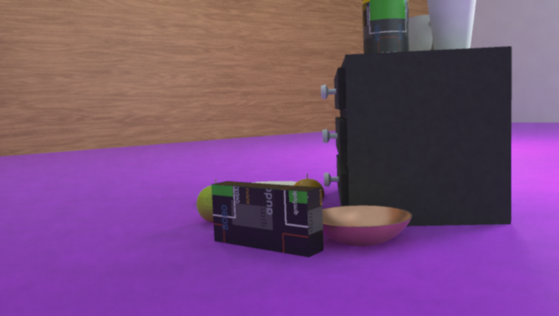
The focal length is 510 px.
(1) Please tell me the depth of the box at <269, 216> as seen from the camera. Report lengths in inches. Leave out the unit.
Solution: 26.7
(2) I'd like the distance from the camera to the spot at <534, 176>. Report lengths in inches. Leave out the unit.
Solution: 49.0
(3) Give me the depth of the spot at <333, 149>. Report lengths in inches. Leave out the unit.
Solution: 87.9
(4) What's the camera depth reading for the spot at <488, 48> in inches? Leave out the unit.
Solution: 29.7
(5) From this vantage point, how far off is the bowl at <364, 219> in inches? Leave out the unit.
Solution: 30.4
